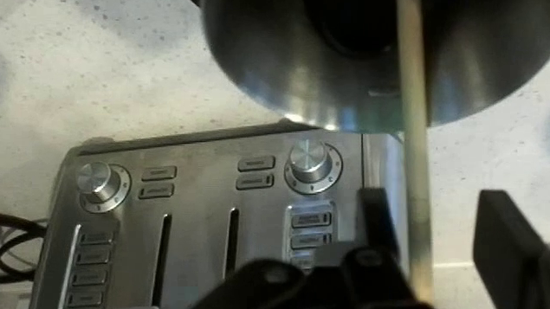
[request] Where in the image can you see the toaster?
[reply] column 197, row 189
[request] Looking at this photo, what's the depth of the surface at column 198, row 227? I need it in cm.
[reply] 40.9
[request] Where in the image can you see a wooden chopstick?
[reply] column 410, row 42
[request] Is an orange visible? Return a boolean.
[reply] False
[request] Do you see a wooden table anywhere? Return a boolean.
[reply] False
